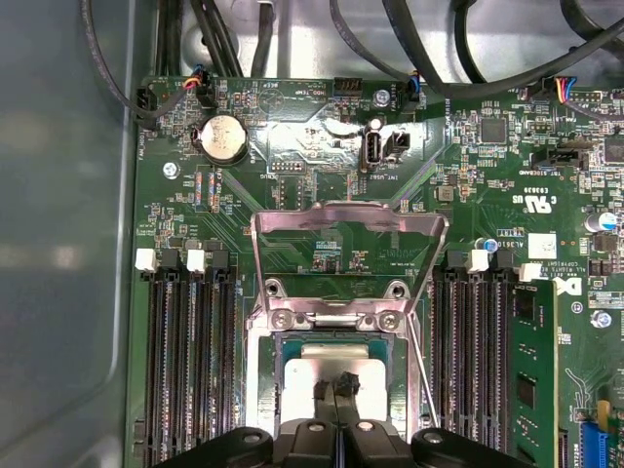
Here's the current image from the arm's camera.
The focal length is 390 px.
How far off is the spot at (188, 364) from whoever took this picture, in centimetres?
It's about 16.9 centimetres away.
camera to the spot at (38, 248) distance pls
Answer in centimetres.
Maybe 11.5 centimetres.
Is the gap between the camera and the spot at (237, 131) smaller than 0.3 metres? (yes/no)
Yes
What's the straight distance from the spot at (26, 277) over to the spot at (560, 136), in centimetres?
It's about 21.8 centimetres.
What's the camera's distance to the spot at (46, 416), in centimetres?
It's roughly 12.0 centimetres from the lens.
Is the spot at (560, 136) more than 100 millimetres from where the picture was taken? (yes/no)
Yes
